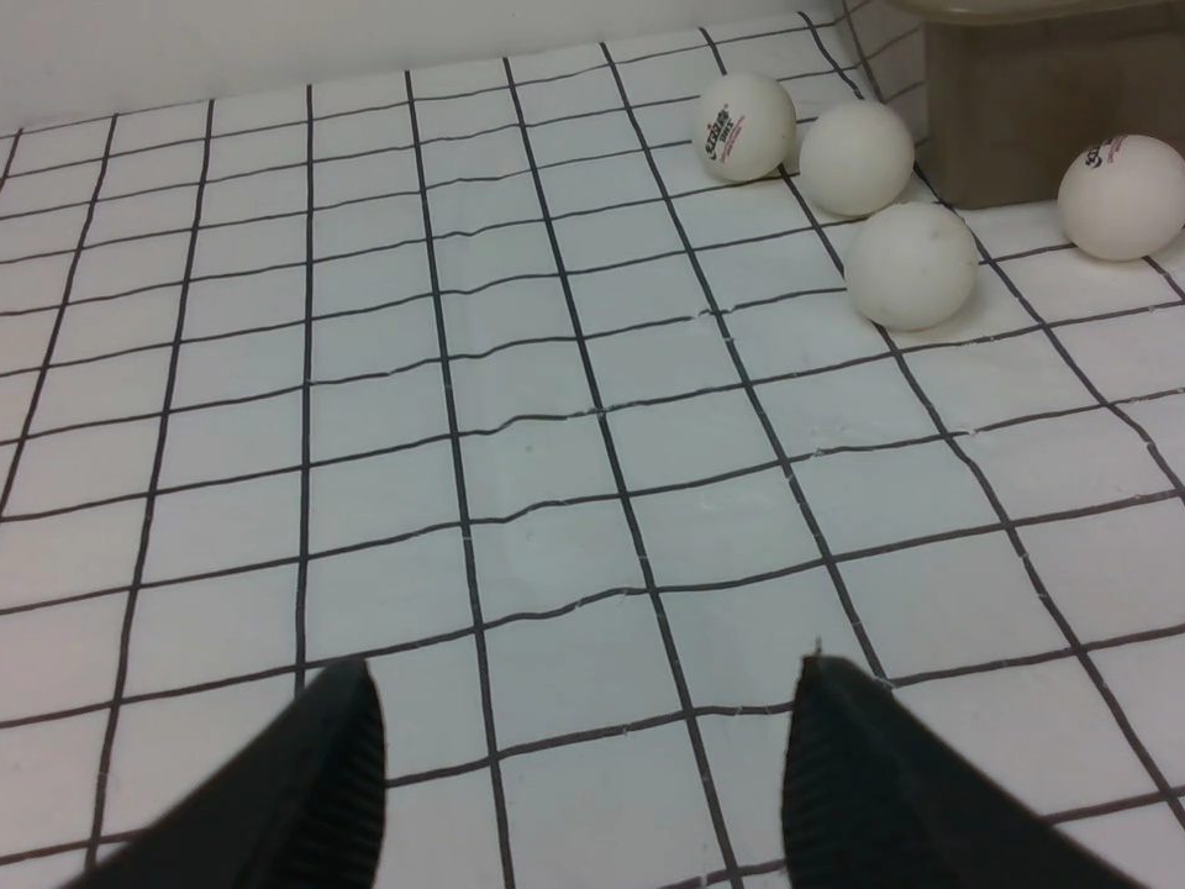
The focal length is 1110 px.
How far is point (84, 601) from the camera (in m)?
0.32
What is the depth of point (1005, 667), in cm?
26.9
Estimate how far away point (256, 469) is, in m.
0.35
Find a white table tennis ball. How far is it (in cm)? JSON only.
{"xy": [1128, 177], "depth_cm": 35.5}
